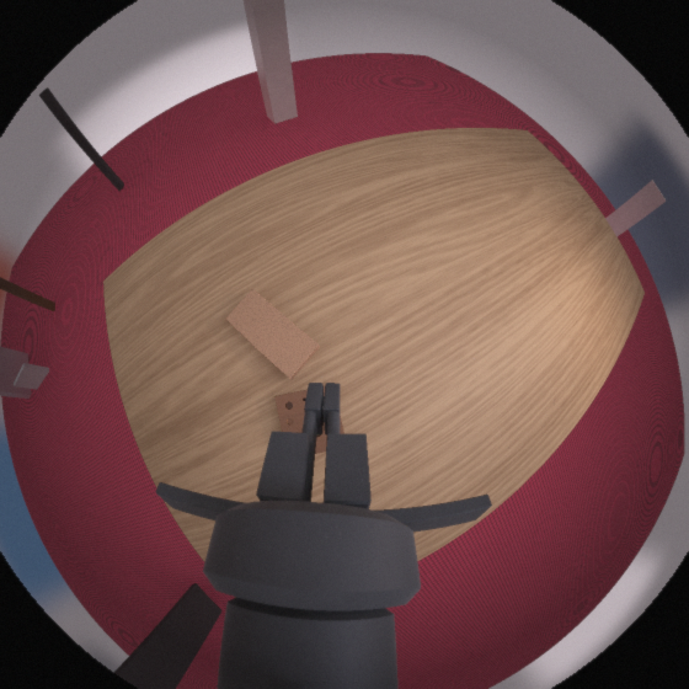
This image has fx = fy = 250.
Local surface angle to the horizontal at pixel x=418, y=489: 0 deg
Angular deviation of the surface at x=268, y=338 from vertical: 90 deg
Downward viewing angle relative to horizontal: 79 deg
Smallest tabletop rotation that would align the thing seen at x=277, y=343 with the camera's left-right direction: 40 deg
